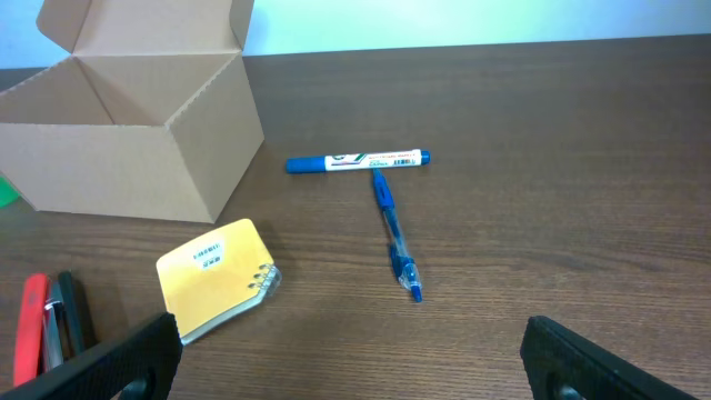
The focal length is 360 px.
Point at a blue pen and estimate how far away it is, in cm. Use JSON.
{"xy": [403, 262], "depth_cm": 26.4}
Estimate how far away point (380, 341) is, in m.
0.233
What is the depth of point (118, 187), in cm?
30.4
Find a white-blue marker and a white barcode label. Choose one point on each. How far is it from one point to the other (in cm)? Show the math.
White-blue marker: pixel (413, 157), depth ~ 34.7 cm
White barcode label: pixel (208, 257), depth ~ 27.5 cm
Difference across the image ~ 18.9 cm
Depth difference = 34.7 - 27.5 = 7.2 cm
Distance = sqrt(difference across the image**2 + depth difference**2) = sqrt(18.9**2 + 7.2**2) = 20.2 cm
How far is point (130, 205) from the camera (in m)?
0.320
